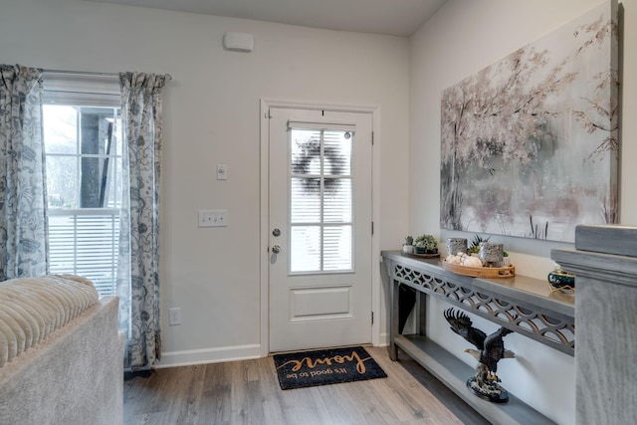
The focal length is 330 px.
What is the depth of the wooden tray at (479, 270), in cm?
172.5
